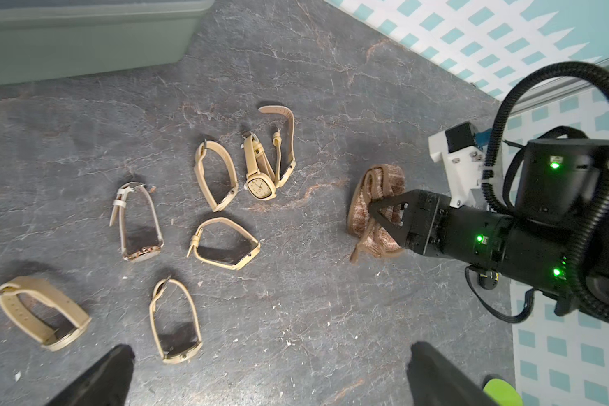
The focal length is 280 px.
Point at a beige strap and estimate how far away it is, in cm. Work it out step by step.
Location: (34, 287)
Edges: (6, 283), (76, 338)
Size in the image = sqrt((76 - 6)^2 + (338 - 283)^2) = 89 px
Real size: about 7.2 cm
Depth = focal length * real size / size in the image = 280 * 7.2 / 89 = 22.7 cm
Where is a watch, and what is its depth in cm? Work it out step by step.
Location: (149, 251)
Edges: (121, 187), (147, 258)
Size in the image = sqrt((147 - 121)^2 + (258 - 187)^2) = 76 px
Real size: about 7.3 cm
Depth = focal length * real size / size in the image = 280 * 7.3 / 76 = 26.9 cm
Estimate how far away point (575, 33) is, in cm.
50.1
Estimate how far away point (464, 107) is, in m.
0.591
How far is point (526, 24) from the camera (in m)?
0.496
